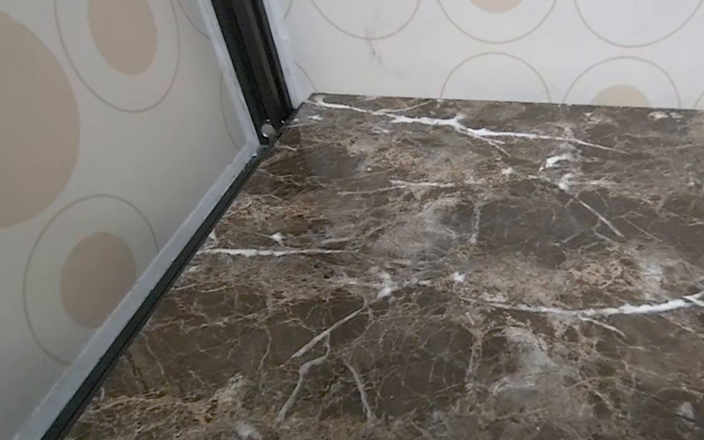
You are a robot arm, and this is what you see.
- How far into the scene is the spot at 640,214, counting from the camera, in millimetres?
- 309 mm from the camera.
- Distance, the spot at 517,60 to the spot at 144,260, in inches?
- 12.9 in
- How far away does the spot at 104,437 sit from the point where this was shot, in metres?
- Estimated at 0.278 m.
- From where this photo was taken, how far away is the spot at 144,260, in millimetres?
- 424 mm, roughly.
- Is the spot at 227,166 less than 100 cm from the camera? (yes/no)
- yes
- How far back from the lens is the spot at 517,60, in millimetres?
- About 436 mm.
